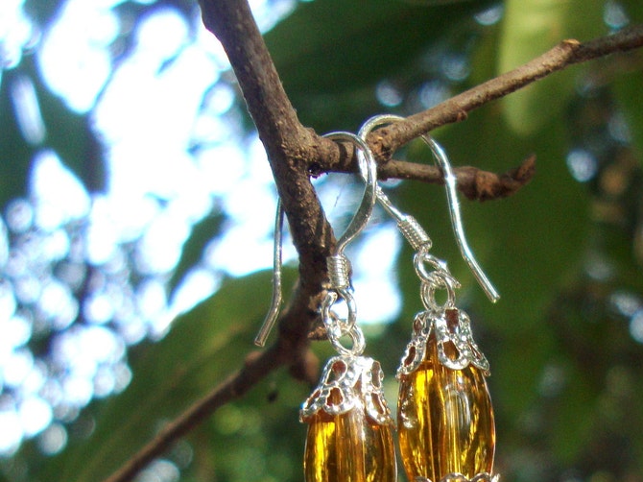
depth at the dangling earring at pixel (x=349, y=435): 114 mm
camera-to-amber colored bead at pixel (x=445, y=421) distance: 115 mm
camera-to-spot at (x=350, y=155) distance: 110 mm
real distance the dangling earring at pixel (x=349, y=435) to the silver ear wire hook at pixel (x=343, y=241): 18 mm
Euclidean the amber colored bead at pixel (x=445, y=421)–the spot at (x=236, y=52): 38 mm
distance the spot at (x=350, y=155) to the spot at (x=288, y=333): 22 mm
